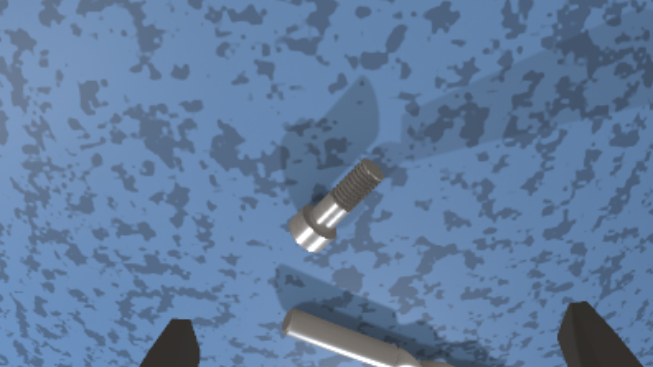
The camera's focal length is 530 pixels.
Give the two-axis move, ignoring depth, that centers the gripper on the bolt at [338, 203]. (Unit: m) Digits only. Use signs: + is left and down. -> [0.011, -0.002]
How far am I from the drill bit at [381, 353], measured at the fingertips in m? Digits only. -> 0.099
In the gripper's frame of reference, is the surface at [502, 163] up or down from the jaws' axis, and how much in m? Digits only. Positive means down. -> -0.010
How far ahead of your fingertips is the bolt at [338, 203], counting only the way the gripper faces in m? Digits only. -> 0.055
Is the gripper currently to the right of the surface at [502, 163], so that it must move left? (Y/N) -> N
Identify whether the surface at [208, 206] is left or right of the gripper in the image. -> left
